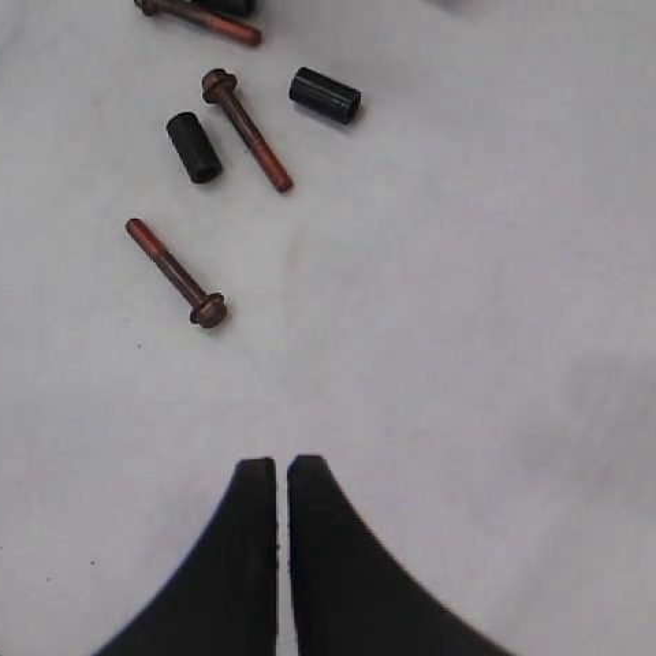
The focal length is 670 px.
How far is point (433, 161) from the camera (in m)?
0.338
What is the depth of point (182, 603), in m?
0.075
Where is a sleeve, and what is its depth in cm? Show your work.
Position in the image: (193, 145)
Edge pixels: (178, 115), (211, 181)
Apparent size = √((211 − 178)² + (181 − 115)²) = 74 px
Real size ≈ 3.8 cm
Distance = focal length × real size ÷ apparent size = 670 × 3.8 ÷ 74 = 34.4 cm
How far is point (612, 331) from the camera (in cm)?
30.8
